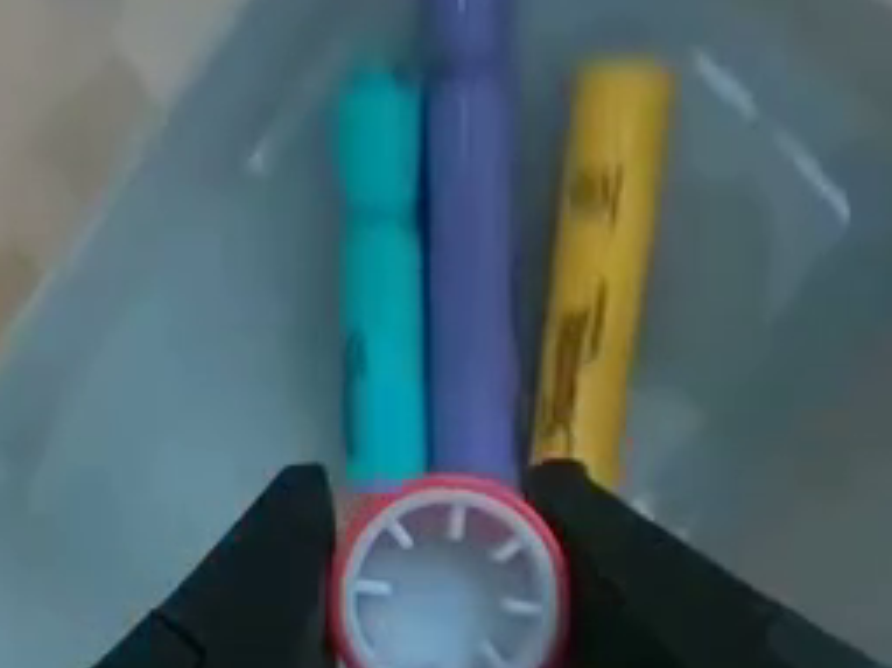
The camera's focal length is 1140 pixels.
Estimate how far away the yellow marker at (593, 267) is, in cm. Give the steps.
Physical size ≈ 1.7 cm
Endpoints: (554, 262), (644, 274)
Apparent size = sqrt((644 - 554)^2 + (274 - 262)^2) = 91 px
Depth = focal length * physical size / apparent size = 1140 * 1.7 / 91 = 21.3 cm
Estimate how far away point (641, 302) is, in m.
0.229
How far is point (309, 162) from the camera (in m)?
0.233
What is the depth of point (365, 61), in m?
0.228
